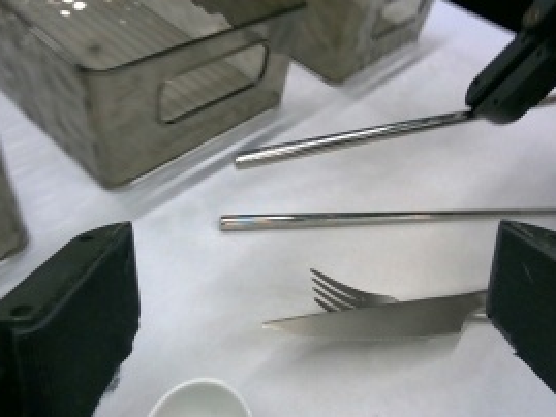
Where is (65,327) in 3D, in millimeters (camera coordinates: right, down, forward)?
(-32, 18, 68)

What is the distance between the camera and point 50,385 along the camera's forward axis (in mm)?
64

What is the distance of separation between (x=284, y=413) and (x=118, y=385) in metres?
0.070

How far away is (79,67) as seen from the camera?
0.198 m

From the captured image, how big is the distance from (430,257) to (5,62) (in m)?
0.272

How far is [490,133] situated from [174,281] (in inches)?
11.09

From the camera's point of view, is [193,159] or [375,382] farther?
[193,159]

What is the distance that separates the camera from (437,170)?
317 mm

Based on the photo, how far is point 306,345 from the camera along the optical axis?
0.695 ft

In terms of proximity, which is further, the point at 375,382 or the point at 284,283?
the point at 284,283

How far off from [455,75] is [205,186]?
10.94 inches

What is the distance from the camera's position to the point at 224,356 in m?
0.201

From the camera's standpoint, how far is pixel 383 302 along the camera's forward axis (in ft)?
0.768

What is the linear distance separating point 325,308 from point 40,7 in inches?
13.29

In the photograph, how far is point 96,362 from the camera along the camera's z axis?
78 mm

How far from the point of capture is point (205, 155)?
0.933 feet

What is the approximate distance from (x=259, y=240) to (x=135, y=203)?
72mm

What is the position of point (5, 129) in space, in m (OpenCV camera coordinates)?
(-0.164, -0.048, 0.268)

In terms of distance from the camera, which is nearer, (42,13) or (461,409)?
(461,409)

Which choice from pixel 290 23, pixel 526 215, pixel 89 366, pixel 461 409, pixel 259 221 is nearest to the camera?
pixel 89 366

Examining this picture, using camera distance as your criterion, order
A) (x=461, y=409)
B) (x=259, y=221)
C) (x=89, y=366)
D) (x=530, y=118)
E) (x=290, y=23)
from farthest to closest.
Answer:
(x=530, y=118) → (x=290, y=23) → (x=259, y=221) → (x=461, y=409) → (x=89, y=366)

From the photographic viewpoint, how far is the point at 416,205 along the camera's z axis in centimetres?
28.9

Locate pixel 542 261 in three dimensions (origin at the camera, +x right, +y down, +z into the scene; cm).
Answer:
(4.8, 1.0, 8.0)
